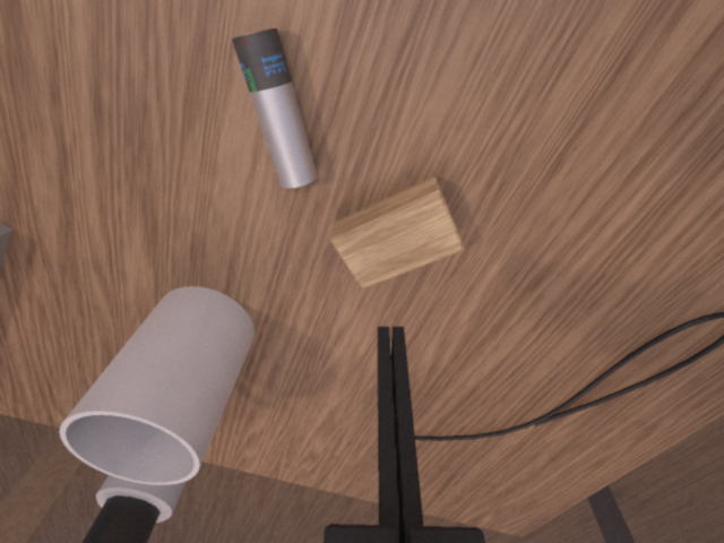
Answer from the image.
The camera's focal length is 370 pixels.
- the battery ahead of fingertips along the gripper's axis: 8.9 centimetres.
- lateral correction for the battery: Left.
- the mug distance (gripper tips): 13.8 centimetres.
- gap fingertips the surface at (79, 59): 21.0 centimetres.
- L/R of the surface at (429, 98) w.r.t. gripper: Right.
- the block located at (397, 234) lateral displacement relative to the gripper: Right by 0.7 centimetres.
